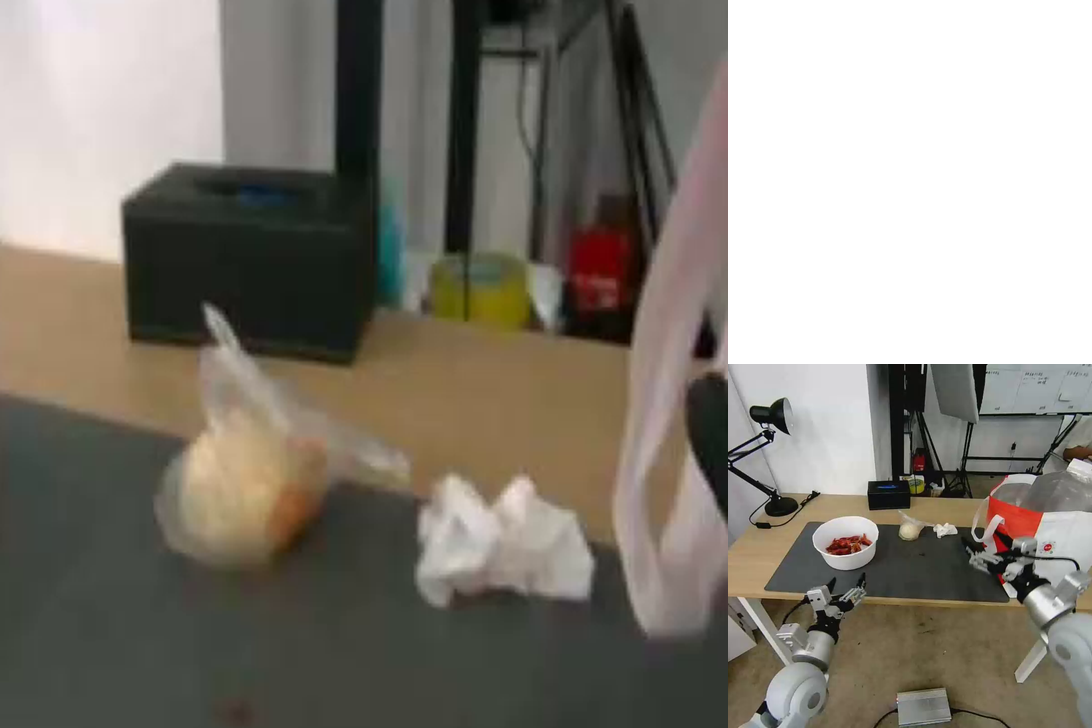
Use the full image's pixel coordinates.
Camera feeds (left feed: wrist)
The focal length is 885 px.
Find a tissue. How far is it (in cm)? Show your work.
Position in the image: (504, 537)
Opposite edges: (418, 541), (586, 541)
Span in pixels = 586 - 418 = 168 px
Real span ≈ 9.2 cm
Depth = focal length * real span / span in pixels = 885 * 9.2 / 168 = 48.5 cm
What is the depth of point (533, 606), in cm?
47.6
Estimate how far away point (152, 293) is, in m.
0.757
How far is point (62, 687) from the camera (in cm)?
44.2
